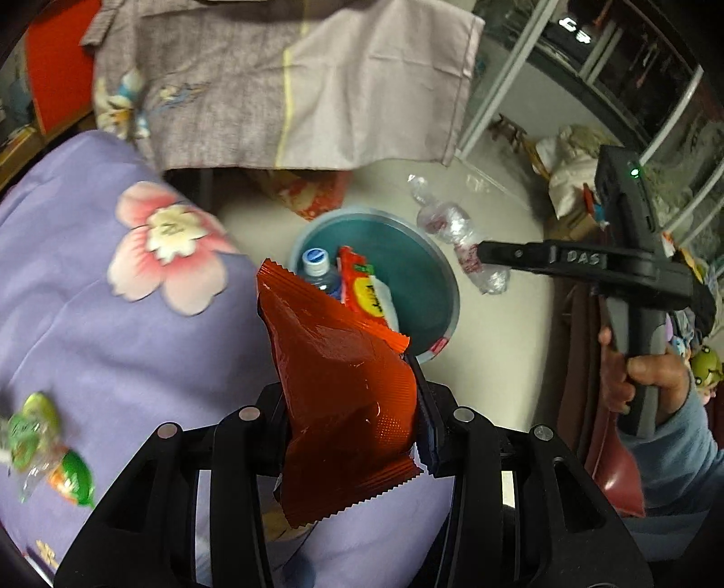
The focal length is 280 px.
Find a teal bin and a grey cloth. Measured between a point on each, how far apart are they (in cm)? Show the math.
Teal bin: pixel (408, 262), depth ≈ 44.9 cm
Grey cloth: pixel (322, 84), depth ≈ 45.1 cm
Offset in the image plane ≈ 40.5 cm
Depth offset = 45.1 - 44.9 = 0.2 cm
Distance = √(offset in the image plane² + depth offset²) = √(40.5² + 0.2²) = 40.5 cm
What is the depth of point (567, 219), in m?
1.137
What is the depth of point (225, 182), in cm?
92.7
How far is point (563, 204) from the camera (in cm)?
112.2
